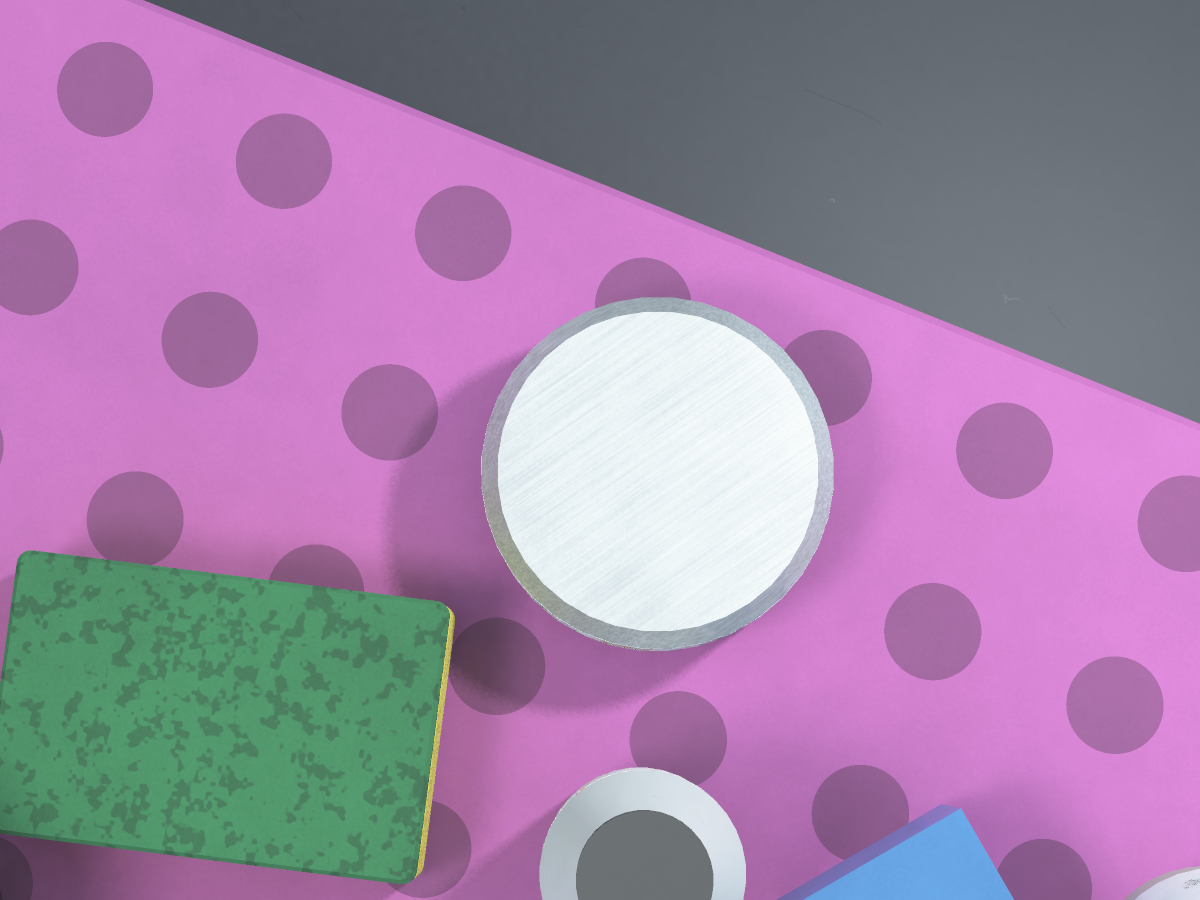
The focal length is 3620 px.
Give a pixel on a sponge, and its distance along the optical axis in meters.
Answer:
(221,716), 0.860 meters

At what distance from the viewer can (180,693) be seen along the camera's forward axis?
861 mm

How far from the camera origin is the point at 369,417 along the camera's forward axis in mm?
905

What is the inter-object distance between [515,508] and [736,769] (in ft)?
0.29

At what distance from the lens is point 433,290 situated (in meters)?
0.91

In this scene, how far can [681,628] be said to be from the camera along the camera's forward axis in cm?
86.5

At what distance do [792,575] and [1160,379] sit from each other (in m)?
0.86

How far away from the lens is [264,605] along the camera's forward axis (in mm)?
862

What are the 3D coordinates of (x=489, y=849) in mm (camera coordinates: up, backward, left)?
(-99, -896, 27)

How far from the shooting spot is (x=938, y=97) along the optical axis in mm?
1711

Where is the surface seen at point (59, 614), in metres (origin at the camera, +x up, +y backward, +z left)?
(-0.039, -0.862, 0.129)

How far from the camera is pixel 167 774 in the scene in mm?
859

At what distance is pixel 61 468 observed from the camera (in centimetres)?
90.3

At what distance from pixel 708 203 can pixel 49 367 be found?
829 millimetres

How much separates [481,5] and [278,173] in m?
0.82
